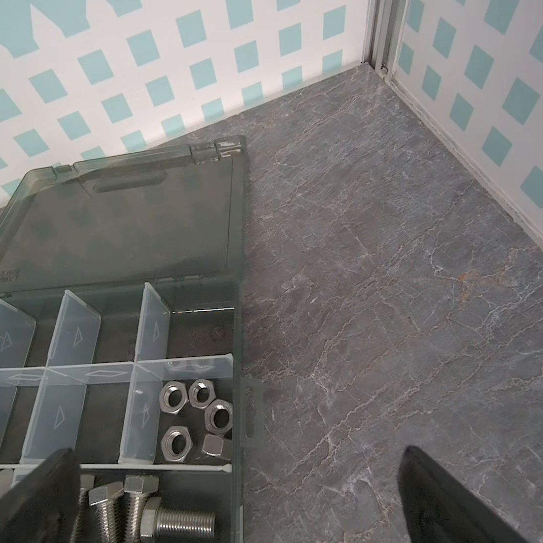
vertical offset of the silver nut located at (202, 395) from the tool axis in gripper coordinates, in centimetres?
It's 11.6 cm down.
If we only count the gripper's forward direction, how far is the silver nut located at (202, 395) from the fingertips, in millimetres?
Estimated 146 mm.
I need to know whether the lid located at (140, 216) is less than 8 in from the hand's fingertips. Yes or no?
no
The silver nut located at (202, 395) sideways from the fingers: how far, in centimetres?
It comes to 2.7 cm left.
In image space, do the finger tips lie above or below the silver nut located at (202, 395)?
In the picture, the finger tips are below the silver nut located at (202, 395).
